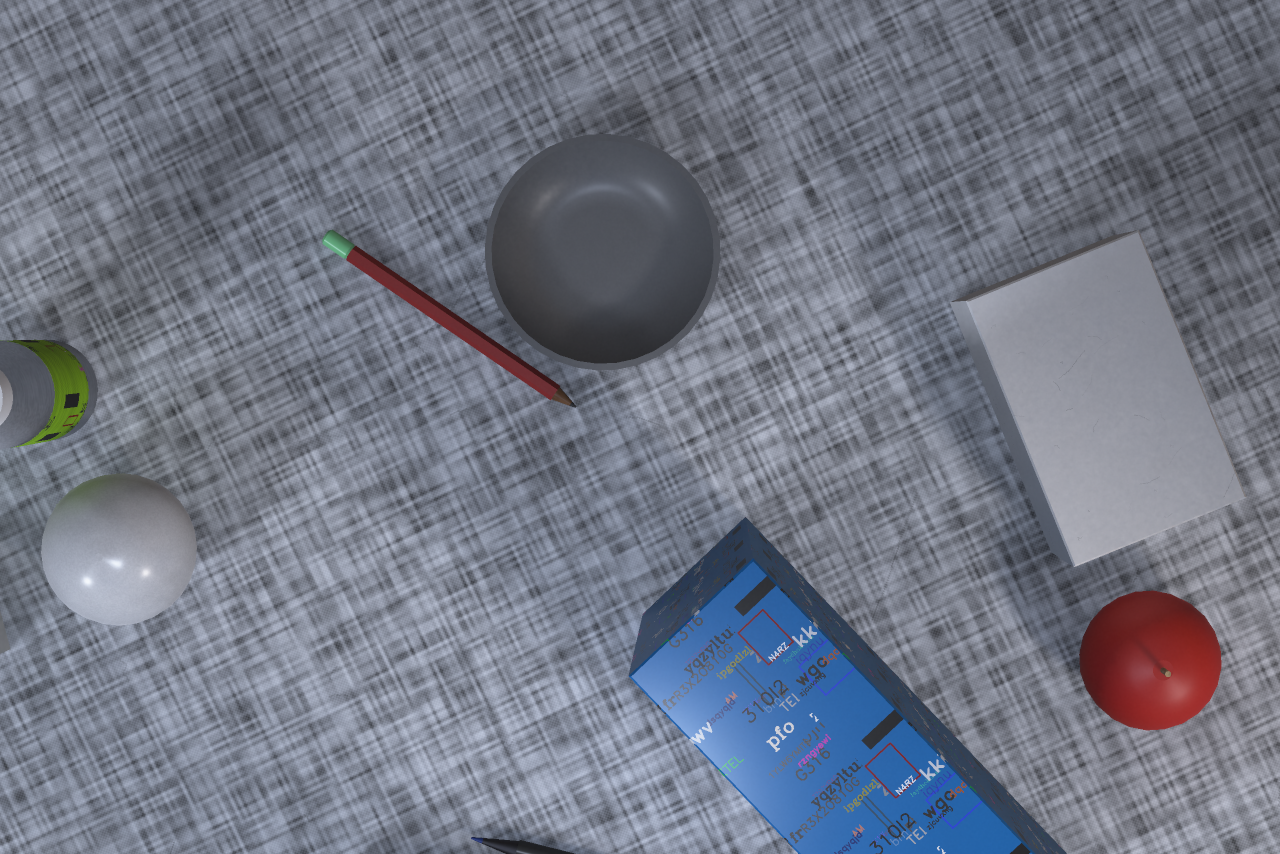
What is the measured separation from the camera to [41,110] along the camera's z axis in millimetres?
994

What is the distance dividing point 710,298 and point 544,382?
0.084 metres

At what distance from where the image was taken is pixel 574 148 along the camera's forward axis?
0.968 m

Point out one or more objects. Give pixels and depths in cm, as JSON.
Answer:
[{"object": "pencil", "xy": [445, 317], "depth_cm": 98.5}, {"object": "bowl", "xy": [602, 252], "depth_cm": 98.5}]

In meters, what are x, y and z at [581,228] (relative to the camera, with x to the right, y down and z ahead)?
(-0.026, -0.089, 0.985)

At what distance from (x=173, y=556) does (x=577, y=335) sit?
201mm

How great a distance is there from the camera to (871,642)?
39.12 inches

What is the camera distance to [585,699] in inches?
39.33

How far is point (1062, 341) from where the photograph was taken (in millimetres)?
922

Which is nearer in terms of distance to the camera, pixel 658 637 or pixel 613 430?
pixel 658 637

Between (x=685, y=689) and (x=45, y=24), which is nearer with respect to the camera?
(x=685, y=689)

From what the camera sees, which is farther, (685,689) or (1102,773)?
(1102,773)

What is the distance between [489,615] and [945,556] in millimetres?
208

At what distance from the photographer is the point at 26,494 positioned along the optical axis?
3.290 feet

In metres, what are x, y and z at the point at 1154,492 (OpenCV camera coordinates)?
(0.216, 0.027, 0.924)

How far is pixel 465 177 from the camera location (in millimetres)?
990

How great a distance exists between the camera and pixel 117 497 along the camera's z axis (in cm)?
94.6

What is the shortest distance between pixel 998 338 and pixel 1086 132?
120 millimetres
